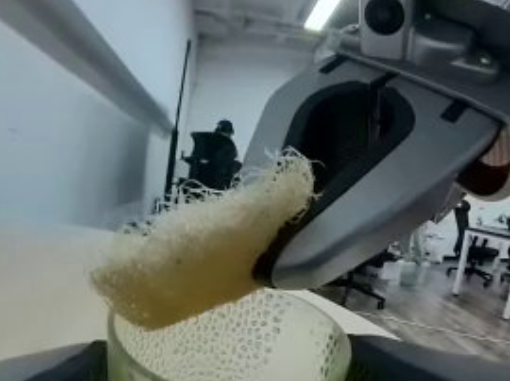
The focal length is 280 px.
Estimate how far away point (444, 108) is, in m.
0.085
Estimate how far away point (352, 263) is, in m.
0.086
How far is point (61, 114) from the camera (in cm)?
113.8
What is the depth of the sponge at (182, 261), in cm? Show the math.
Actual span ≈ 6.3 cm
Edge pixels: (103, 295), (298, 213)
Span in pixels = sqrt((298 - 103)^2 + (295 - 213)^2) = 212 px
Distance from the camera = focal length * actual span / span in pixels = 280 * 6.3 / 212 = 8.3 cm
